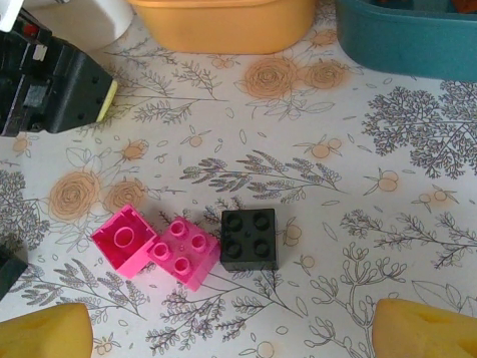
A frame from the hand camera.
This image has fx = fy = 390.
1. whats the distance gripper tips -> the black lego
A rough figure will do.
About 13 cm.
